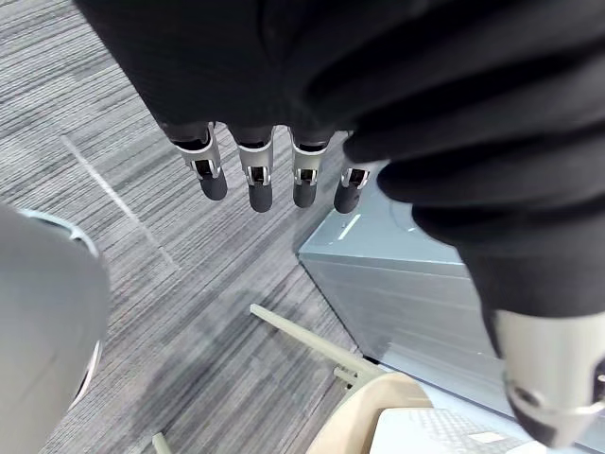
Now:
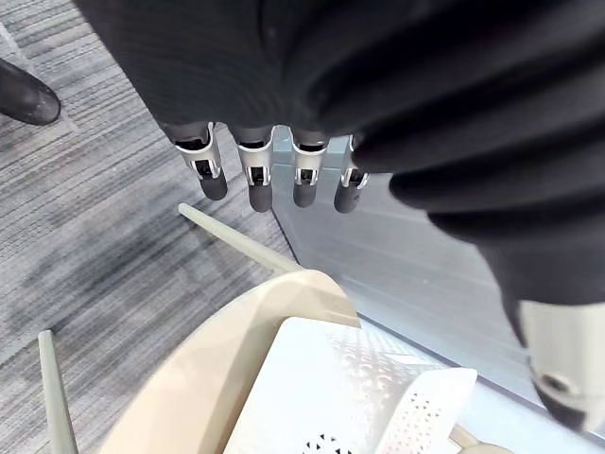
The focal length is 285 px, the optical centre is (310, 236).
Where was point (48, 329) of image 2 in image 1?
[160, 432]
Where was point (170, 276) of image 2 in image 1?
[247, 367]
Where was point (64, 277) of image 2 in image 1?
[171, 384]
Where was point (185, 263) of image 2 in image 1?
[258, 353]
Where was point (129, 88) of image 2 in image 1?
[213, 227]
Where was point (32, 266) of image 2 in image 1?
[149, 379]
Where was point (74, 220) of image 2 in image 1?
[178, 336]
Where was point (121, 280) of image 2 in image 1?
[211, 378]
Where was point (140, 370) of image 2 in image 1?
out of view
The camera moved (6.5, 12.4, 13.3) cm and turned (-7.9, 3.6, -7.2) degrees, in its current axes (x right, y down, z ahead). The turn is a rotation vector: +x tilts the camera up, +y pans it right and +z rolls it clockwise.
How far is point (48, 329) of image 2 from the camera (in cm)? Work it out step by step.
Same point in image 1: (160, 432)
Lens distortion: small
Without the rotation = (160, 432) rotated by (7.9, -3.6, 7.2) degrees = (129, 365)
Shift in x = 129 - 48 = 81 px
Pixels from centre = 129 - 310 = -181 px
Depth = (focal length * move right - pixels from centre * move ahead) / shift = (285 * 6.5 - (-181) * 13.3) / 81 = (1852.5 - (-2407.3)) / 81 = 4259.8 / 81 = 52.6 cm
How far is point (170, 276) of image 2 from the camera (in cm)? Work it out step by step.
Same point in image 1: (247, 367)
Lens distortion: small
Without the rotation = (247, 367) rotated by (7.9, -3.6, 7.2) degrees = (218, 314)
Shift in x = 218 - 170 = 48 px
Pixels from centre = 218 - 310 = -92 px
Depth = (focal length * move right - pixels from centre * move ahead) / shift = (285 * 6.5 - (-92) * 13.3) / 48 = (1852.5 - (-1223.6)) / 48 = 3076.1 / 48 = 64.1 cm
